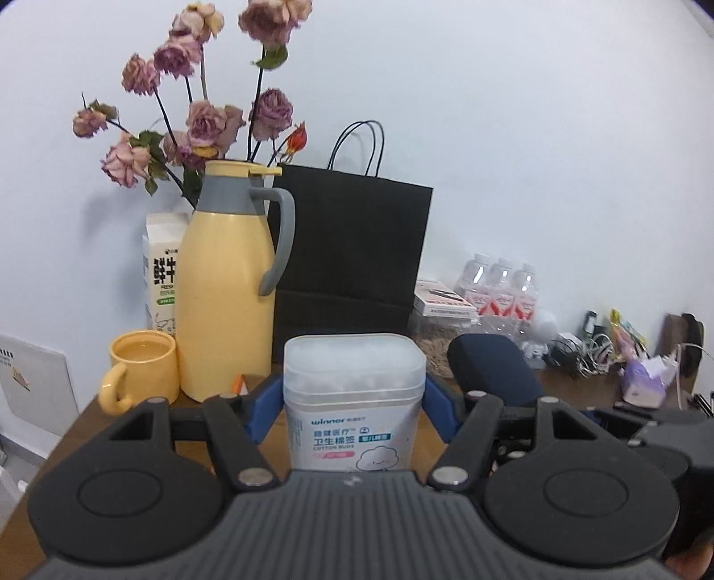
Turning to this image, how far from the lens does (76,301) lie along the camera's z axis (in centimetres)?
59.1

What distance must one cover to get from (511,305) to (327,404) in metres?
0.637

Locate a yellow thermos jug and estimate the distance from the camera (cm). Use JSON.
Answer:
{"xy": [228, 290], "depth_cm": 37.2}

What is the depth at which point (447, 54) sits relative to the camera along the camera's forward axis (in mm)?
535

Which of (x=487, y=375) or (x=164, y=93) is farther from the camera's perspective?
(x=164, y=93)

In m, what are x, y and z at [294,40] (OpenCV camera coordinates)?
(-0.116, -0.499, 0.497)

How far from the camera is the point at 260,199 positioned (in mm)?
372

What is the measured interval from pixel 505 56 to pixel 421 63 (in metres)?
0.214

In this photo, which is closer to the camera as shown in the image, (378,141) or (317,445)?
(317,445)

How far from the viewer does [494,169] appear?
0.619 m

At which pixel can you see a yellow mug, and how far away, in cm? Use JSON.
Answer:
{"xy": [141, 370], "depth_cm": 34.0}

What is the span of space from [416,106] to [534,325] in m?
0.535

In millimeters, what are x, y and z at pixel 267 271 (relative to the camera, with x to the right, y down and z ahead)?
(-106, -33, 394)

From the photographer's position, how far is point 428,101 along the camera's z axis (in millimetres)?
565

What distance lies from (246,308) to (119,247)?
0.431m

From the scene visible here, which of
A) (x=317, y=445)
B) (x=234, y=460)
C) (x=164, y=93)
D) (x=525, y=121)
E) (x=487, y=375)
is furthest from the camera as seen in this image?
(x=525, y=121)

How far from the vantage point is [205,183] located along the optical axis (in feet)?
1.192

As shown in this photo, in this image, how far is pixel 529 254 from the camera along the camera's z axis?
0.685 m

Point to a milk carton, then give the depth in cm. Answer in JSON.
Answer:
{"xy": [163, 277], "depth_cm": 43.5}

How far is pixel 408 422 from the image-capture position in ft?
0.434
